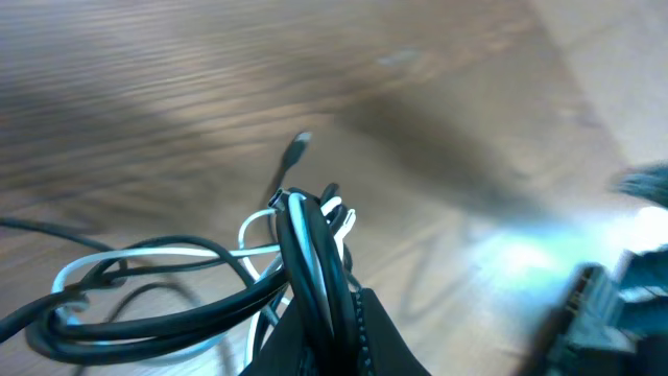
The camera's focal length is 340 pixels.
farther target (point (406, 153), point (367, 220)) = point (406, 153)
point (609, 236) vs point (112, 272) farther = point (609, 236)
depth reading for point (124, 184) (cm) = 26.7
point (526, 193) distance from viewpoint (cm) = 52.8
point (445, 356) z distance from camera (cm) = 36.5
